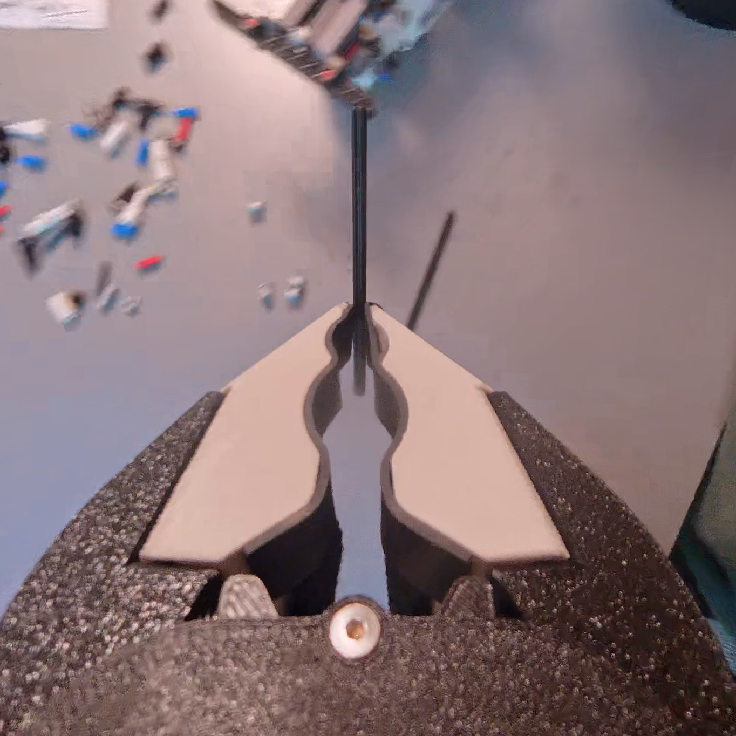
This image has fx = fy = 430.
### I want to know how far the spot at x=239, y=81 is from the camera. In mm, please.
283 millimeters

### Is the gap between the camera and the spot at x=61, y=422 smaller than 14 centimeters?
Nope

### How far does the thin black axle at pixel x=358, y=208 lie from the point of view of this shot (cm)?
14.1 centimeters

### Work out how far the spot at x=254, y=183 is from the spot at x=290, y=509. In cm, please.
26.1 centimeters

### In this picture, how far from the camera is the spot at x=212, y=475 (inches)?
3.0 inches

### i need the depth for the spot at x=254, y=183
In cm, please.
28.0 centimeters

